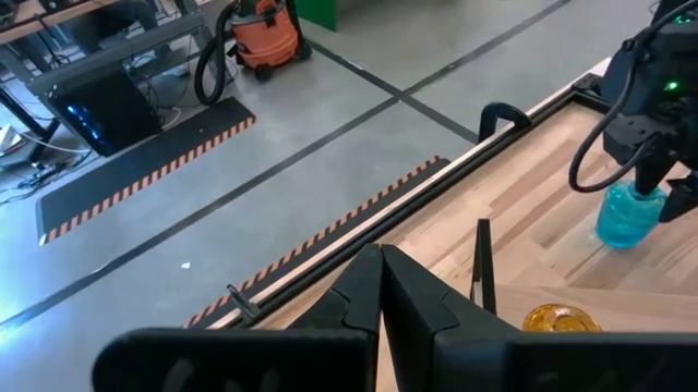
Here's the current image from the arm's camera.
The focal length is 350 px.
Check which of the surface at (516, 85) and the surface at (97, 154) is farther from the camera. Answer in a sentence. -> Of the surface at (516, 85) and the surface at (97, 154), the one with the larger depth is the surface at (97, 154).
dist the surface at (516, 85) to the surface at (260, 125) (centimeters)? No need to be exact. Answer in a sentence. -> The surface at (516, 85) and the surface at (260, 125) sit about 170 cm from each other.
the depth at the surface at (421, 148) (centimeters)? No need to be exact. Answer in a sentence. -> The surface at (421, 148) appears at a camera distance of 199 cm.
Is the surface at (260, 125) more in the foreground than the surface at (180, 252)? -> no
